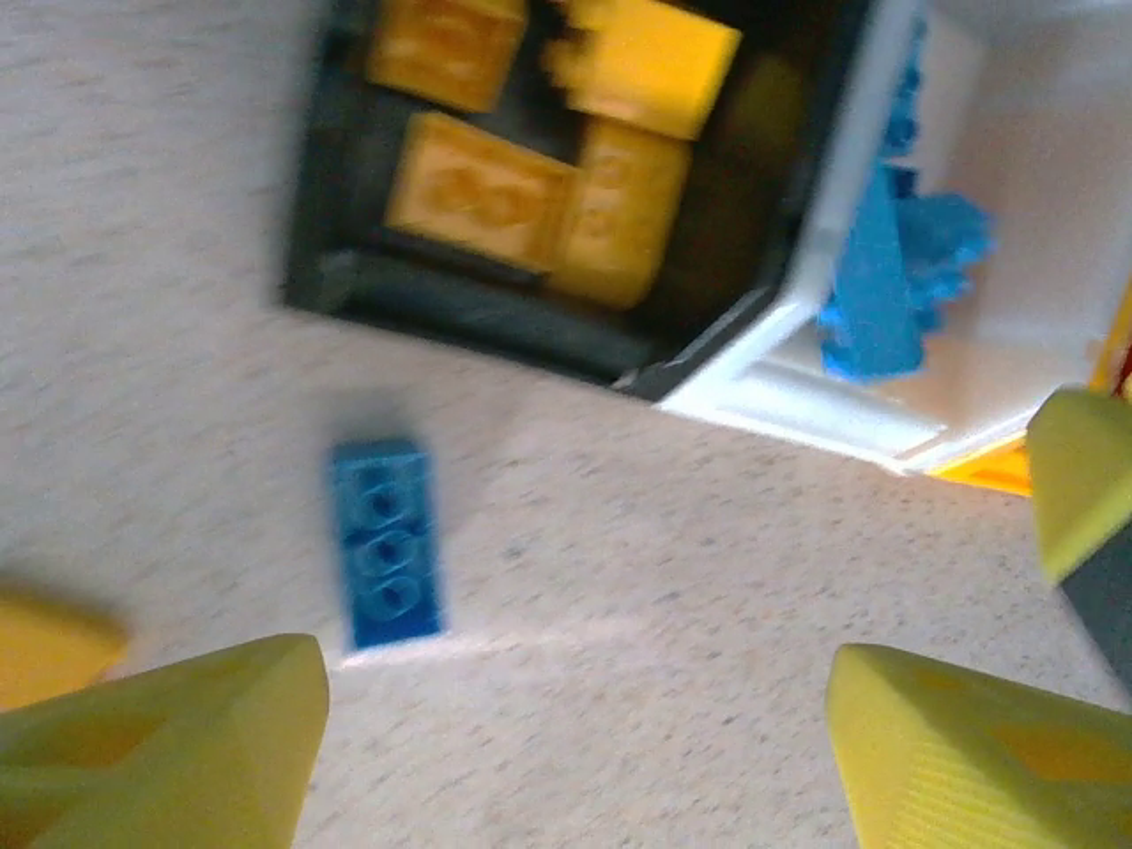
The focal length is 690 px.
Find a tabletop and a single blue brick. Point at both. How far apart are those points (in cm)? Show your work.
Tabletop: at (708, 586), depth ≈ 28.7 cm
Single blue brick: at (386, 540), depth ≈ 21.8 cm
Offset in the image plane ≈ 12.0 cm
Depth offset = 28.7 - 21.8 = 6.9 cm
Total distance = √(offset in the image plane² + depth offset²) = √(12.0² + 6.9²) = 13.8 cm
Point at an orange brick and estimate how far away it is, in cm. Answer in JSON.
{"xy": [45, 646], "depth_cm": 19.8}
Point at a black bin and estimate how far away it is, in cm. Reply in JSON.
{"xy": [338, 285], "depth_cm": 17.6}
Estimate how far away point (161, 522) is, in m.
0.215
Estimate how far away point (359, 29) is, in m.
0.132
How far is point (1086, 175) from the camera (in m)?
0.223
